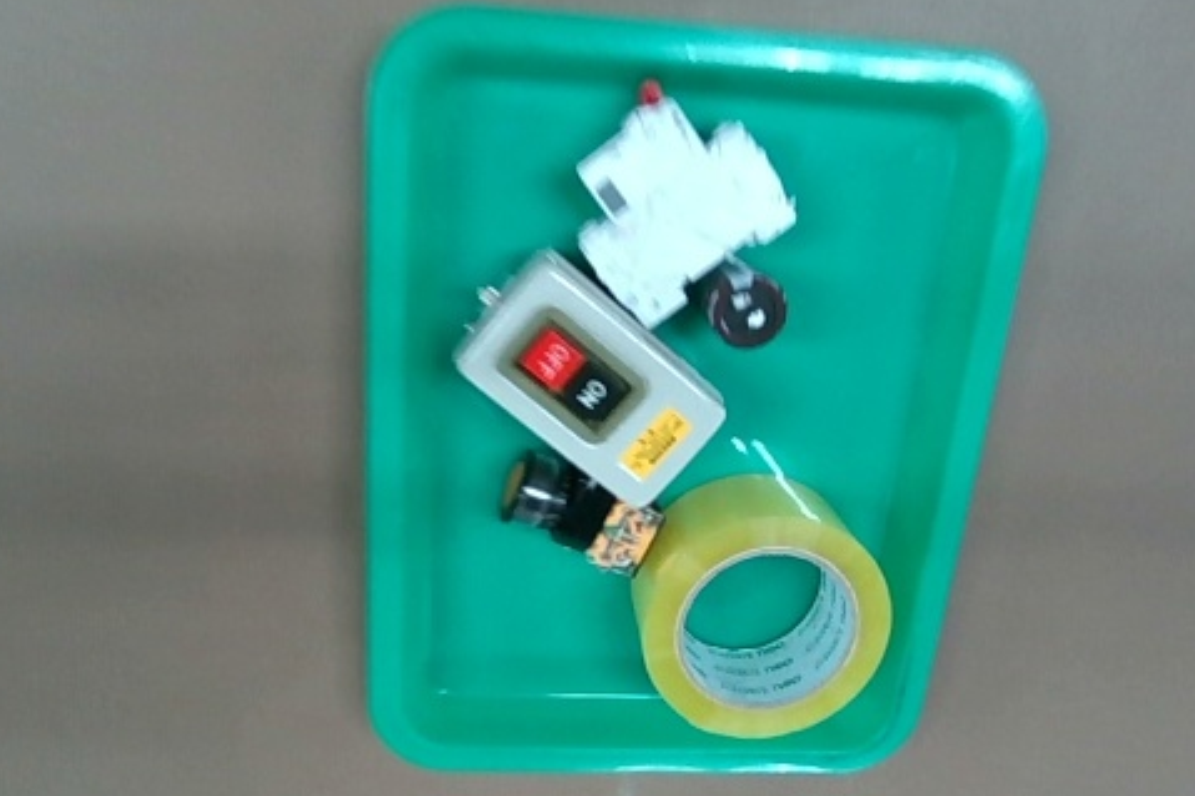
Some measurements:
<question>Which is more likely to get stuck when fed through a small hole, the green tray at (906, 148) or the tape?</question>
<answer>The green tray</answer>
<question>If a sorter got both items wrong, which would it have put in the 'small' bin: the tape or the green tray at (906, 148)?</question>
<answer>The green tray</answer>
